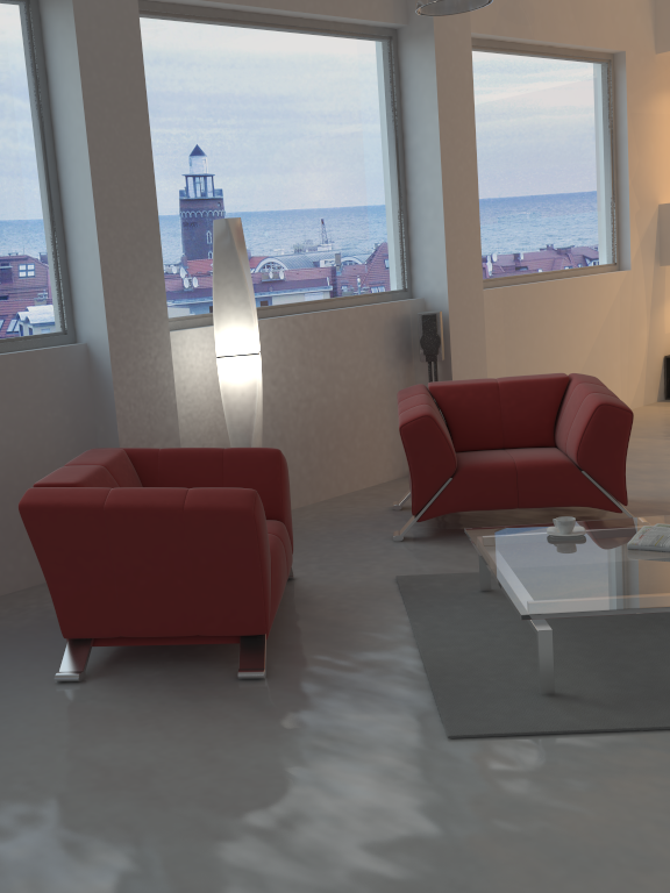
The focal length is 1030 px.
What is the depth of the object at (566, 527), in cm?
426.6
